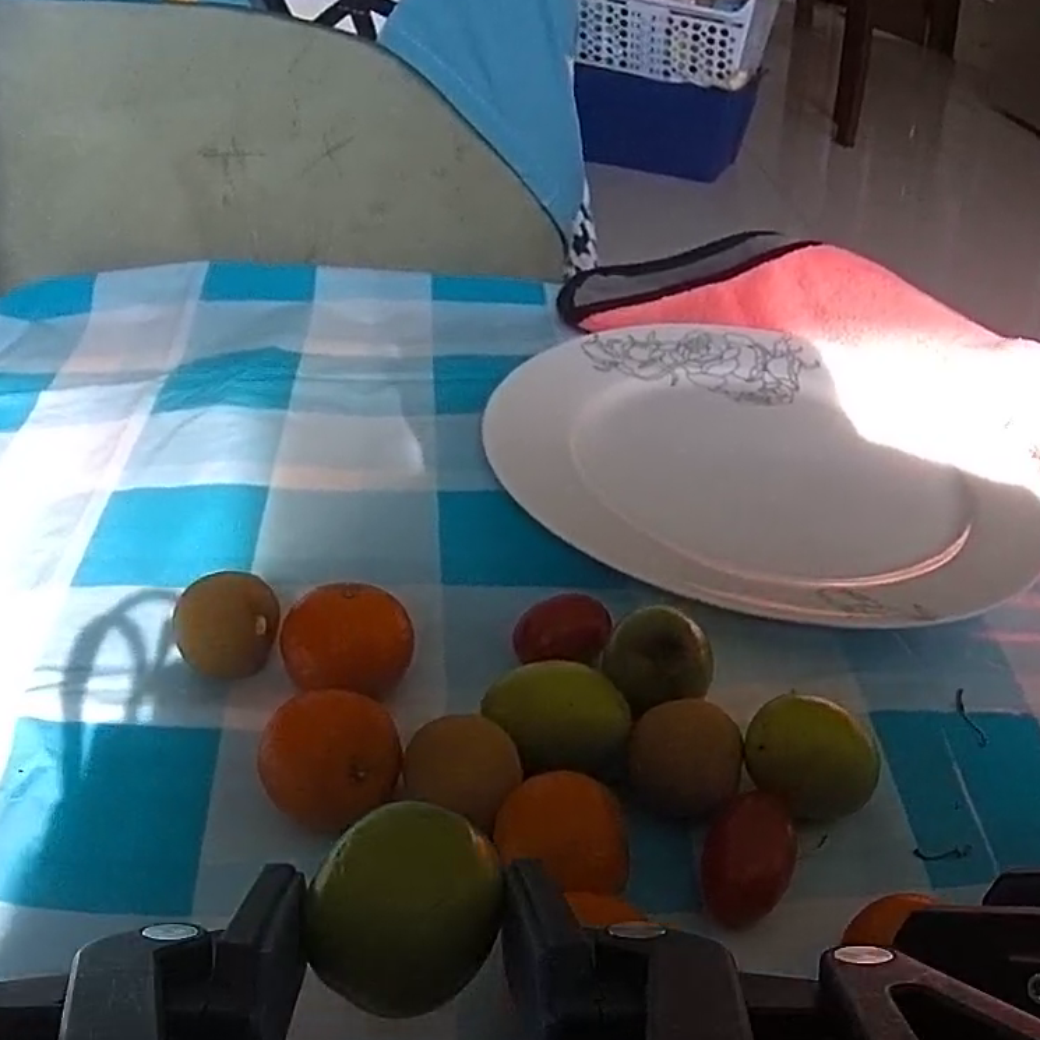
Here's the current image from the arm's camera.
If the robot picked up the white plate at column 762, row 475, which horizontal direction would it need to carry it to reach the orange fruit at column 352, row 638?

Left

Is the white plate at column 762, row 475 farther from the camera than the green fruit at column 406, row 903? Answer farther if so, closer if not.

Farther

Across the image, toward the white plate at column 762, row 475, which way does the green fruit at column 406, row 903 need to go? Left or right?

Right

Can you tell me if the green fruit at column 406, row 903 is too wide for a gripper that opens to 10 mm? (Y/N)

Y

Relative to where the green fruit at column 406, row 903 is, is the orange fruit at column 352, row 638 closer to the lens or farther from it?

Farther

